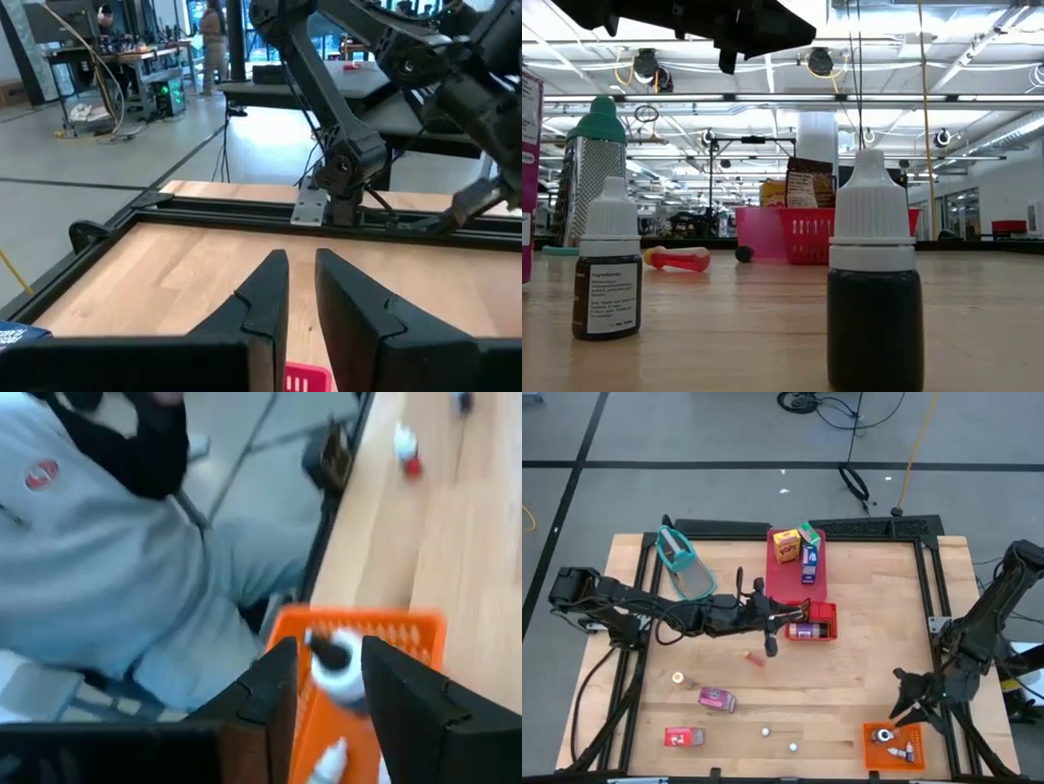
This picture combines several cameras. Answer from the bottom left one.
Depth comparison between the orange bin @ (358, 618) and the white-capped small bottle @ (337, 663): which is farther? From the camera's viewpoint, the farther of the orange bin @ (358, 618) and the white-capped small bottle @ (337, 663) is the orange bin.
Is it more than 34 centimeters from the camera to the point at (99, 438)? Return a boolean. true
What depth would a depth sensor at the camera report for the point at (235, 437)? From where the picture was taken, the point at (235, 437) is about 282.4 centimeters away.
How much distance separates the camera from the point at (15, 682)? In this image, the depth of the point at (15, 682) is roughly 75.4 centimeters.
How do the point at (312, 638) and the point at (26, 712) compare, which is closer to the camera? For the point at (312, 638) versus the point at (26, 712), closer to the camera is the point at (312, 638).
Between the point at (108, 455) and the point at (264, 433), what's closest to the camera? Looking at the point at (108, 455) and the point at (264, 433), the camera sits closer to the point at (108, 455).
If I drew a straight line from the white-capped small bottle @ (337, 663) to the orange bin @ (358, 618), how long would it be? The real-world distance between the white-capped small bottle @ (337, 663) and the orange bin @ (358, 618) is approximately 7.1 centimeters.
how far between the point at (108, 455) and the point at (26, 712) The segment joining the point at (108, 455) and the point at (26, 712) has a length of 49.9 centimeters.
